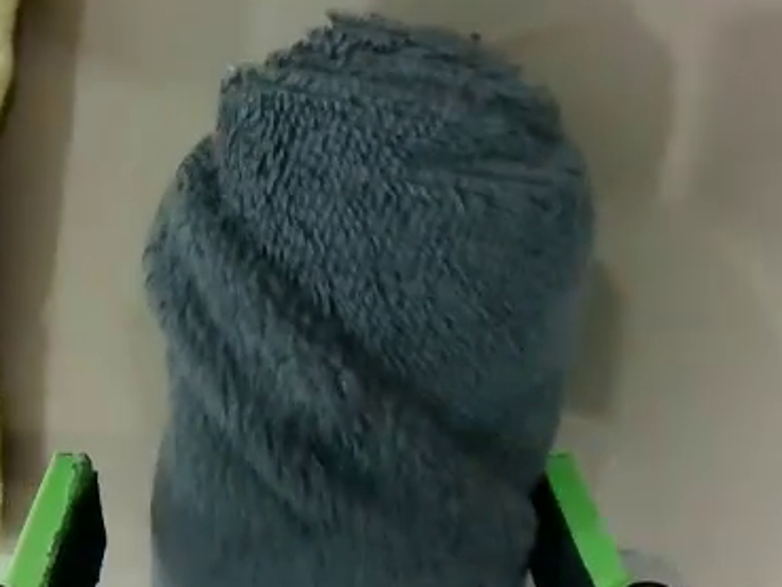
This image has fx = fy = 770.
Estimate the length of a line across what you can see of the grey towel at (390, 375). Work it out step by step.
Actual size ≈ 6.2 cm
Edges: (168, 375), (566, 375)
Size in the image = 566 − 168 = 398 px
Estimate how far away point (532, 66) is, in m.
0.151
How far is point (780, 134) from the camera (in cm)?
13.3
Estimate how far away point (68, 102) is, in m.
0.203
